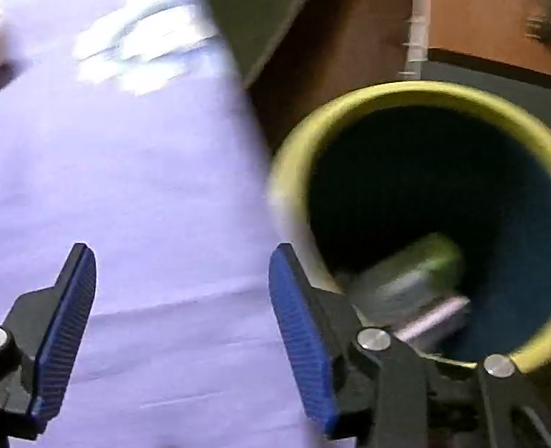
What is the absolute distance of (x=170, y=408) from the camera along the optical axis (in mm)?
155

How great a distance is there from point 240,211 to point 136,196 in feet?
0.179

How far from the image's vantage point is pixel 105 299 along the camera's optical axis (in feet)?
0.597

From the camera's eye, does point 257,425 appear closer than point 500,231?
Yes

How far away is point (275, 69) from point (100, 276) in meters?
1.435

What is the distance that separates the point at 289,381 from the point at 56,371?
0.101 m

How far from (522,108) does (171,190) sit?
1.878ft

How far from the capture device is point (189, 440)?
14.7 cm

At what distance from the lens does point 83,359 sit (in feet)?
0.543

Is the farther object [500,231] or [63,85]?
[500,231]

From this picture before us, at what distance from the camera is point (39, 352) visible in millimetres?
73

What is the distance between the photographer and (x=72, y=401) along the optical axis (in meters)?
0.155

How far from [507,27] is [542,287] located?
0.506 meters

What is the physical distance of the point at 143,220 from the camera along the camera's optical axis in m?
0.206

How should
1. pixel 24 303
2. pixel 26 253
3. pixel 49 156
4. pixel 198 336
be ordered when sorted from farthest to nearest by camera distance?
1. pixel 49 156
2. pixel 26 253
3. pixel 198 336
4. pixel 24 303

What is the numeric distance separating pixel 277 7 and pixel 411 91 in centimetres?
99.9

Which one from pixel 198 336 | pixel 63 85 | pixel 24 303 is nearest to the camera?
pixel 24 303

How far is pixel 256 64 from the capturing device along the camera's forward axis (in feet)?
3.594

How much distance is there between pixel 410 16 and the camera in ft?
5.577

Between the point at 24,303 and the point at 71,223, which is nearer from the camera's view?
the point at 24,303

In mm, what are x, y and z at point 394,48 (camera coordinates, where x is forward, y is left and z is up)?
(1573, -488, 652)

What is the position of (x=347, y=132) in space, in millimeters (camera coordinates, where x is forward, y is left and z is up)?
(321, -55, 66)

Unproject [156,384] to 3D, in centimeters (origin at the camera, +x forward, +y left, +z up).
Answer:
(16.0, 4.3, -6.4)
